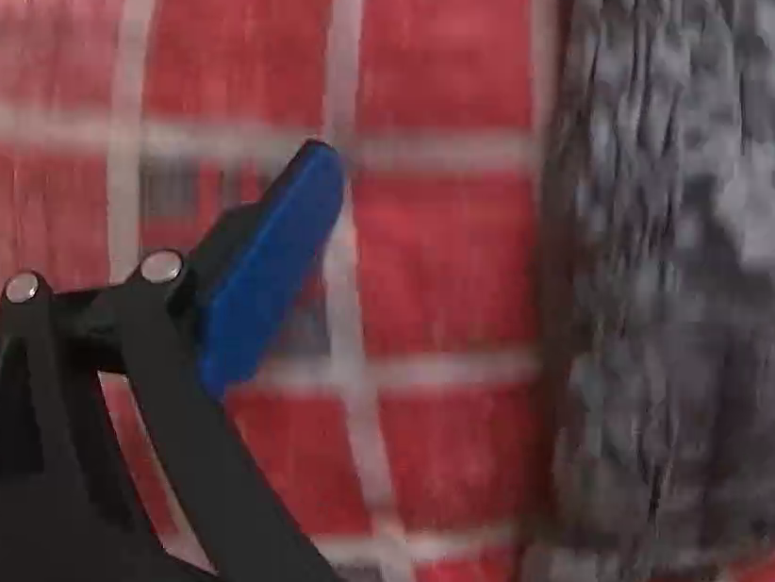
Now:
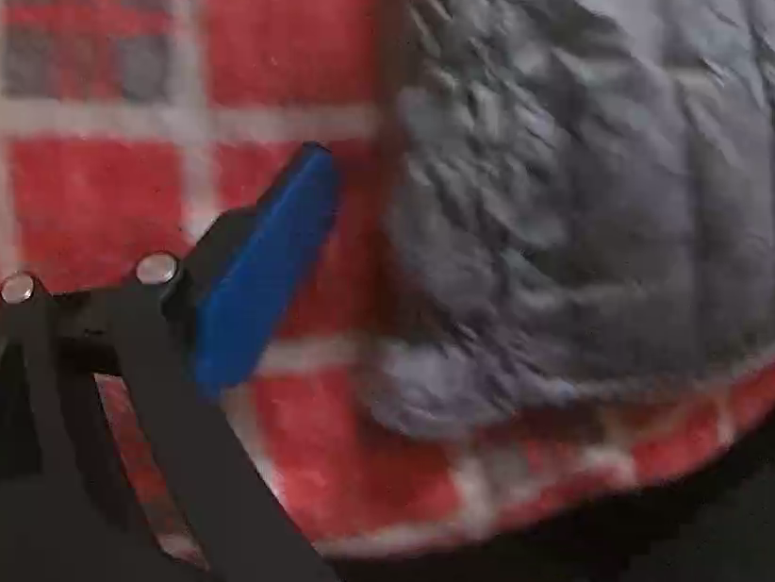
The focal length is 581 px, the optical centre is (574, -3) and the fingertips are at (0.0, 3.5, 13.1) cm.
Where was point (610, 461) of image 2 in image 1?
out of view
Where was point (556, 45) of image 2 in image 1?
[714, 296]
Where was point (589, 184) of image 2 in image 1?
[735, 409]
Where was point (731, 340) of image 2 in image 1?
out of view
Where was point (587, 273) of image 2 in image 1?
[722, 475]
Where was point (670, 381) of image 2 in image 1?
out of view
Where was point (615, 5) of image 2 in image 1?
[769, 244]
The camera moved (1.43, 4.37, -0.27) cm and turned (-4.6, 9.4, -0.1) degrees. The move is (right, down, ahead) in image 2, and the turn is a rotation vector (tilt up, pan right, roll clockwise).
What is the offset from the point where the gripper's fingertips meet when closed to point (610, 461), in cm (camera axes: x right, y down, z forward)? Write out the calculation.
In image 1: out of view, so can't triangulate
Depth by eye ~ 11.6 cm
Right of the camera ~ 1.0 cm
Down from the camera ~ 12.2 cm
From the fingertips = (right, down, depth) - fingertips = (1.0, 12.2, 11.6) - (0.0, 3.5, 13.1) = (1.0, 8.7, -1.5) cm
Between the fingers? no
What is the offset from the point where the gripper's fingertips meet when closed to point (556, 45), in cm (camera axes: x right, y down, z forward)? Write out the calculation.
In image 1: (714, 296)
Lens distortion: too large to triangulate
Depth by eye ~ 11.7 cm
Right of the camera = (x - centre x) * depth / focal length = (556 - 574) * 11.7 / 581 = -0.4 cm
Down from the camera = (y - centre y) * depth / focal length = (45 - (-3)) * 11.7 / 581 = 1.0 cm
From the fingertips = (right, down, depth) - fingertips = (-0.4, 1.0, 11.7) - (0.0, 3.5, 13.1) = (-0.4, -2.5, -1.4) cm
Between the fingers? no
